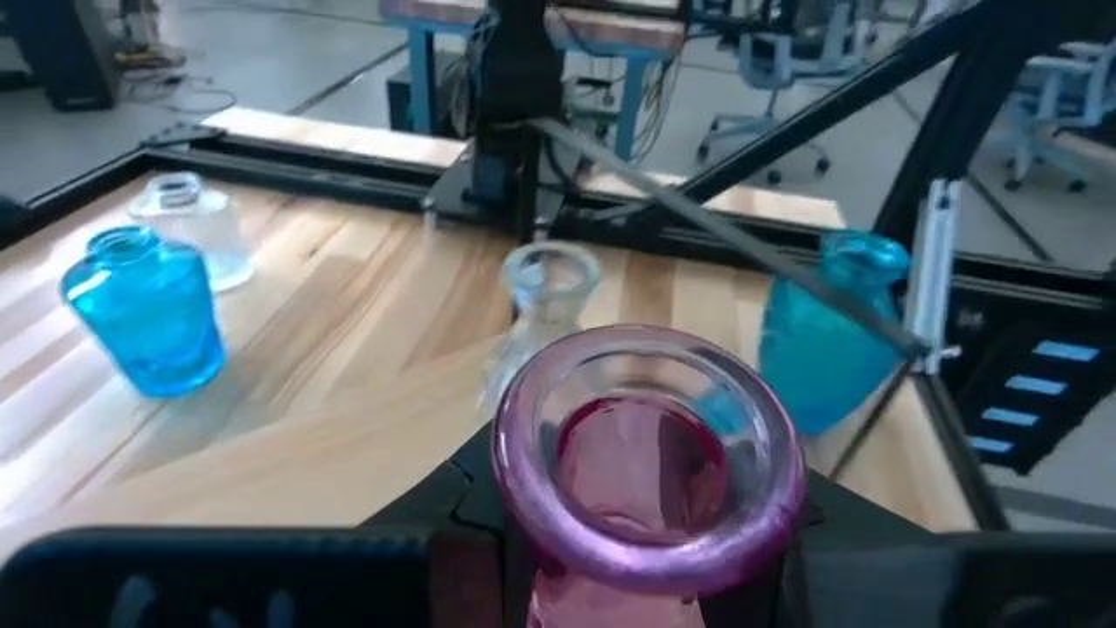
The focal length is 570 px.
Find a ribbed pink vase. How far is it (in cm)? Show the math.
Pixel: (649, 454)
Edge pixels: (497, 476), (804, 476)
Span in the image = 804 − 497 = 307 px
True span ≈ 3.8 cm
Distance from the camera = focal length × true span ÷ span in the image = 570 × 3.8 ÷ 307 = 7.1 cm
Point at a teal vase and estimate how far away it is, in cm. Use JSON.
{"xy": [827, 363], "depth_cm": 33.1}
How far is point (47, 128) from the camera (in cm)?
259.5
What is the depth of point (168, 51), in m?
3.53
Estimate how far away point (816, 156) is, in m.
3.03
